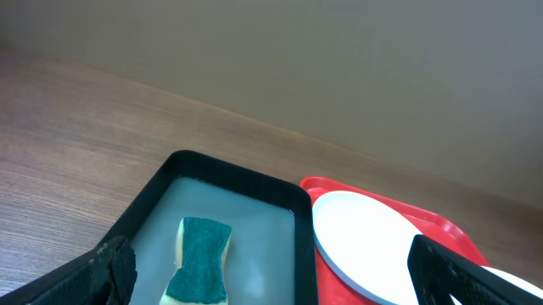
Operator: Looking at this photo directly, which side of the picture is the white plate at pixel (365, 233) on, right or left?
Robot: right
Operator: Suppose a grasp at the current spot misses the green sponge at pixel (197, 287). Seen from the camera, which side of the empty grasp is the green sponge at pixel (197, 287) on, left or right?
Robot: left
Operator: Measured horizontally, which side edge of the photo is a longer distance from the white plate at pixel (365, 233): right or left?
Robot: left
